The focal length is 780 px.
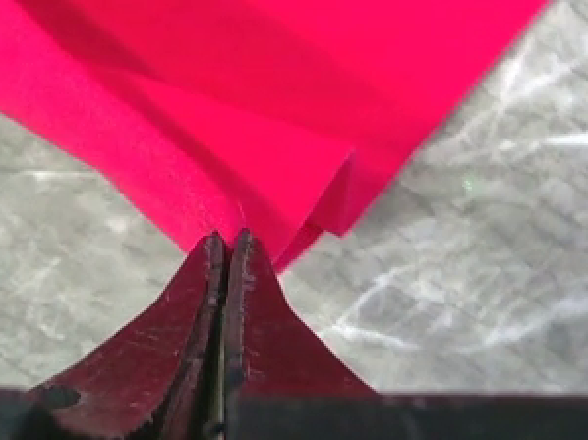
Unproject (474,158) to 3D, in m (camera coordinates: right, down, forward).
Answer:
(0.058, -0.020, 0.251)

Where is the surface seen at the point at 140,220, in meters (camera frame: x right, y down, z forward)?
(-0.053, 0.000, 0.266)

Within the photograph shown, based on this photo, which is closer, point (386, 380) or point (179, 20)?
point (179, 20)

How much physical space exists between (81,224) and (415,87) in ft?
0.403

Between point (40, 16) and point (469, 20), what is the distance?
13.7 centimetres

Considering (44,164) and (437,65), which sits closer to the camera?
(437,65)

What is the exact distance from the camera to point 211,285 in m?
0.117

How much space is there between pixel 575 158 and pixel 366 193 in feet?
0.219

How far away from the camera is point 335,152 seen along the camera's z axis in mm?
229

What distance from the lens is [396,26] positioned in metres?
0.239

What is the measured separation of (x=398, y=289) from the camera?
0.265 metres

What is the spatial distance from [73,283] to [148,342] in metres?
0.190

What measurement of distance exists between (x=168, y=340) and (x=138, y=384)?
1.4 cm

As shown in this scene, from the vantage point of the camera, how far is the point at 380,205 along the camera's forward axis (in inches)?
10.14

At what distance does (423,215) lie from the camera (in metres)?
0.257

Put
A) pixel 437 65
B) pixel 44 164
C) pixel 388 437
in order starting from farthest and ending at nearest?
pixel 44 164
pixel 437 65
pixel 388 437

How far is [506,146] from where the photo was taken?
0.249m

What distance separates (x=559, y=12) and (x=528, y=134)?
39 millimetres

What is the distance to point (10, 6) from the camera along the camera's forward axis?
23.3 centimetres

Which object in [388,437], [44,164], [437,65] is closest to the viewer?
[388,437]

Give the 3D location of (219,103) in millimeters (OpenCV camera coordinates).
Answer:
(-24, -37, 242)

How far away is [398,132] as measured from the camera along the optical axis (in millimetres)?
248
